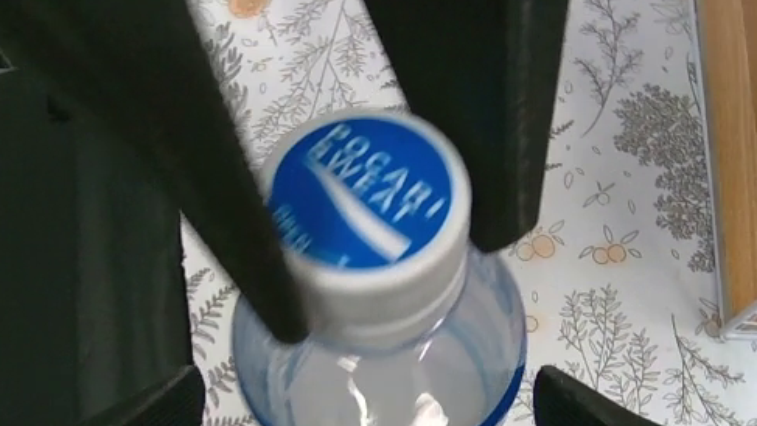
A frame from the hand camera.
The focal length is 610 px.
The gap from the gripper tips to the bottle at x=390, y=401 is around 2 in.
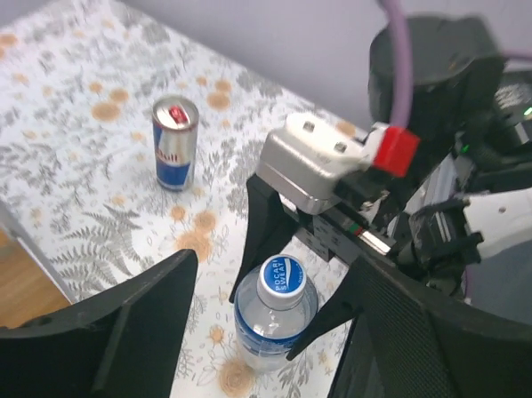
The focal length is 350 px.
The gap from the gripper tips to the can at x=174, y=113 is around 12 in.
